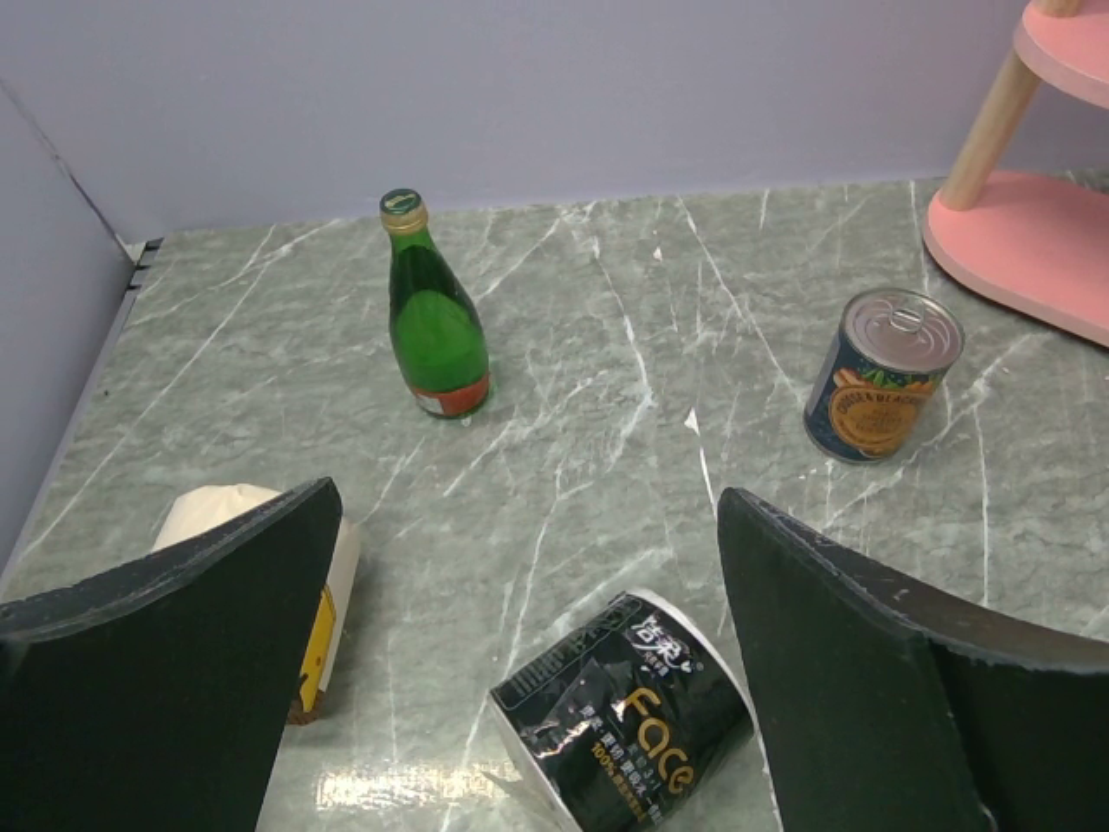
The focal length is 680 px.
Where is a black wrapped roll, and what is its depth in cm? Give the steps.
Pixel: (628, 715)
Edge pixels: (538, 784), (716, 651)
Apparent span = √((716 - 538)² + (784 - 651)²) = 222 px
Physical span ≈ 10.3 cm
Depth = focal length · physical span / apparent span = 680 · 10.3 / 222 = 31.5 cm
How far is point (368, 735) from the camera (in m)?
0.40
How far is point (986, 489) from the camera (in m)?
0.48
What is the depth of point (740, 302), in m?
0.60
